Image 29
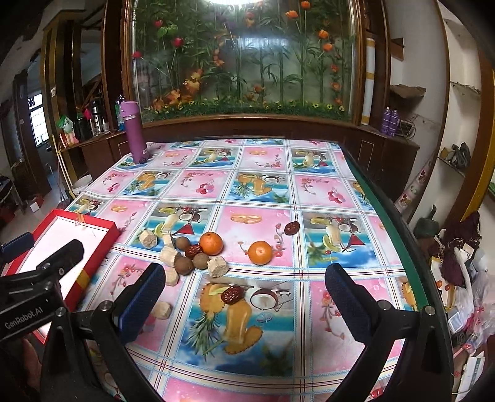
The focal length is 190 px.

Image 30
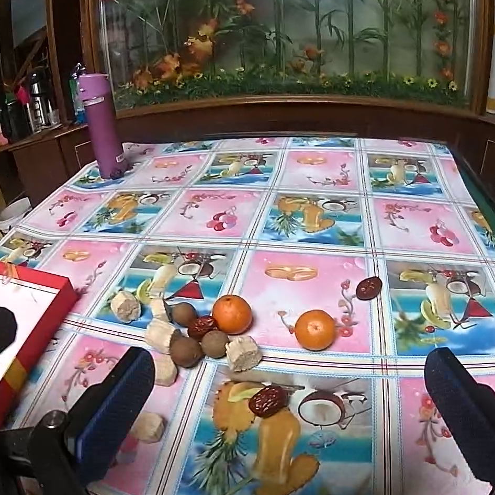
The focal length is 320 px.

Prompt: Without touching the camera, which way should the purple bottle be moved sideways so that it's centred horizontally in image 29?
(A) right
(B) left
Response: A

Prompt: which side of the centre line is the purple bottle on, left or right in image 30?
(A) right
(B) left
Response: B

